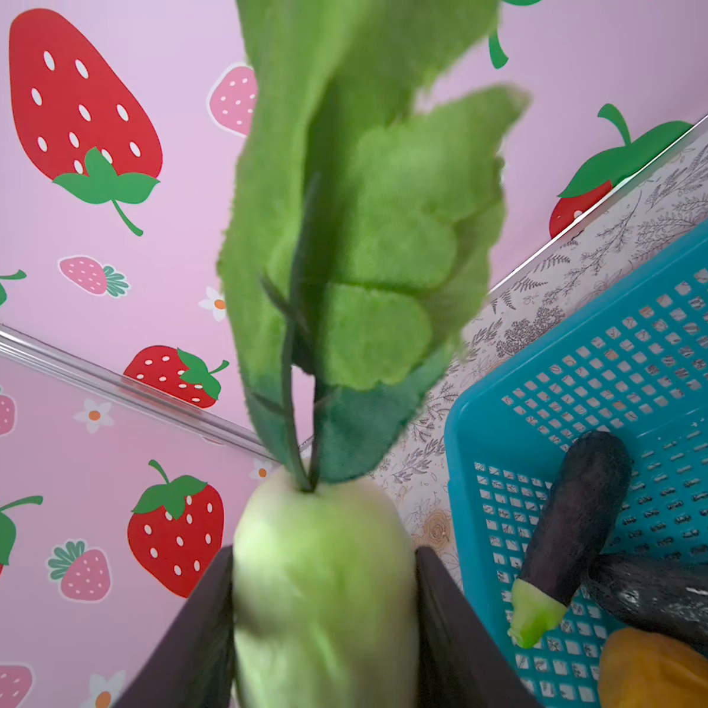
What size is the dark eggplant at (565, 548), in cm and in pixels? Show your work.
Actual size ≈ 15.2 cm
Edges: (525, 645), (612, 435)
Size in the image = √((612 - 525)² + (645 - 435)²) = 227 px
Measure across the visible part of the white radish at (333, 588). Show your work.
Actual size ≈ 3.6 cm
Edges: (232, 588), (416, 588)
Size in the image = 416 - 232 = 184 px
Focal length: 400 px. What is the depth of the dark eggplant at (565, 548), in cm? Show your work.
Distance from the camera = focal length × actual size / size in the image = 400 × 15.2 / 227 = 26.8 cm
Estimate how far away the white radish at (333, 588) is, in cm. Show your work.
Distance from the camera = focal length × actual size / size in the image = 400 × 3.6 / 184 = 7.8 cm
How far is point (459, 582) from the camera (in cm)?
38.6
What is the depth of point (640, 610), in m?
0.23
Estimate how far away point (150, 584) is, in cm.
63.5
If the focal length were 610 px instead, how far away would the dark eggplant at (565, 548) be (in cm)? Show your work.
Distance from the camera = focal length × actual size / size in the image = 610 × 15.2 / 227 = 40.8 cm
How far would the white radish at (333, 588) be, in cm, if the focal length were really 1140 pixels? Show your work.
Distance from the camera = focal length × actual size / size in the image = 1140 × 3.6 / 184 = 22.3 cm
